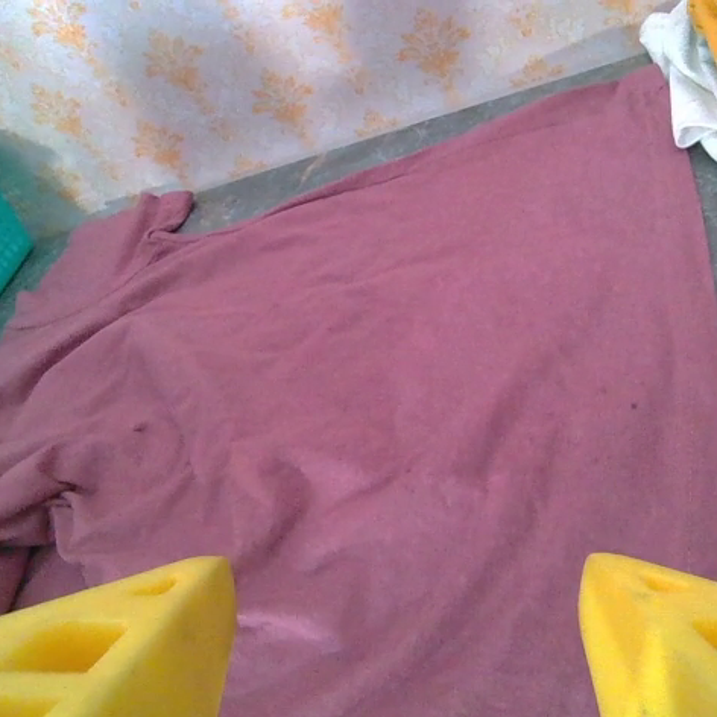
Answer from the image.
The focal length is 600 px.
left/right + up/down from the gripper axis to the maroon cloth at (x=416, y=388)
right by 0.006 meters, then down by 0.078 meters

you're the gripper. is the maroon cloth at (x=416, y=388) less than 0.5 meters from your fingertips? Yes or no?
yes

